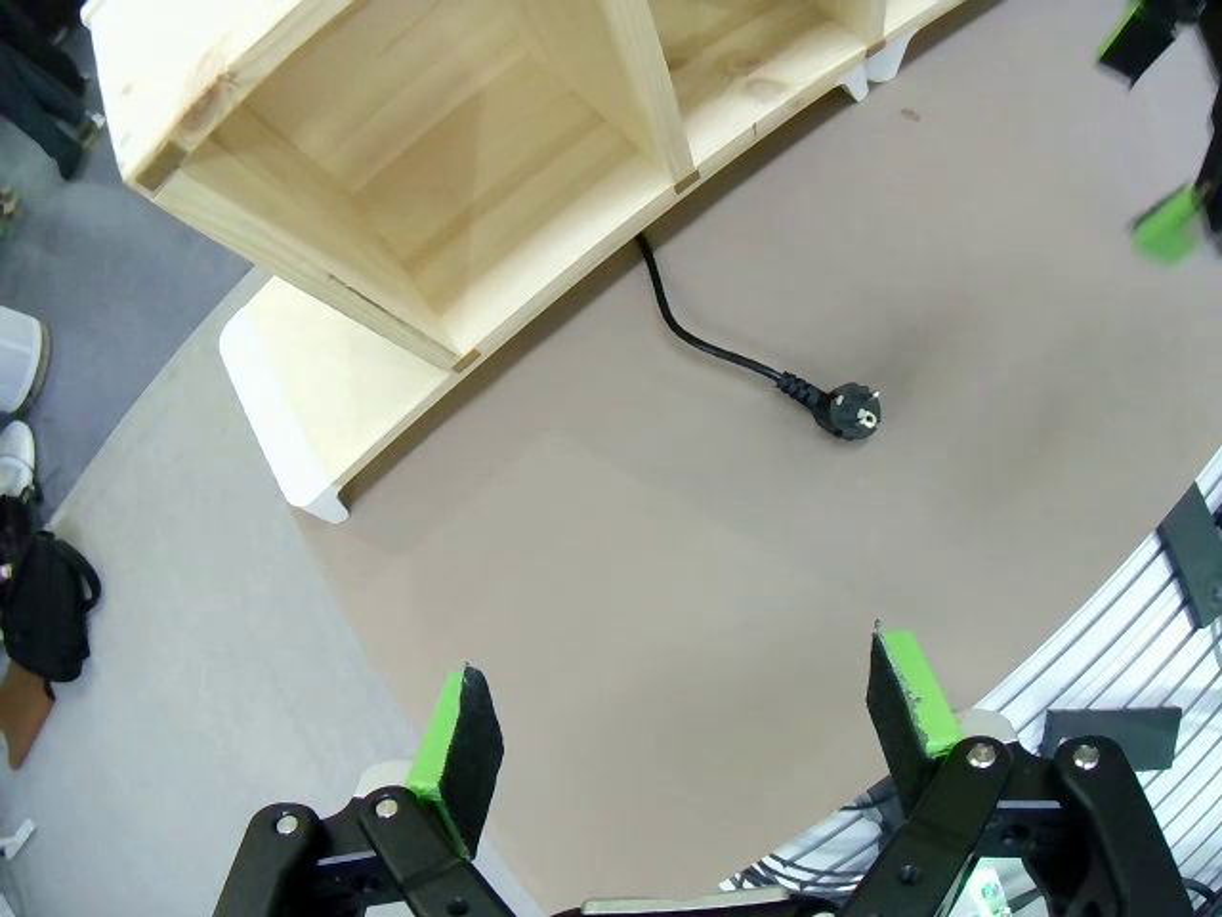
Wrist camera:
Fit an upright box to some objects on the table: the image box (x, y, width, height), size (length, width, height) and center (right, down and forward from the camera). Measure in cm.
1. black power plug: [636, 235, 246, 206]; [19.9, 4.3, 3.5]; [9.3, -7.3, 45.8] cm

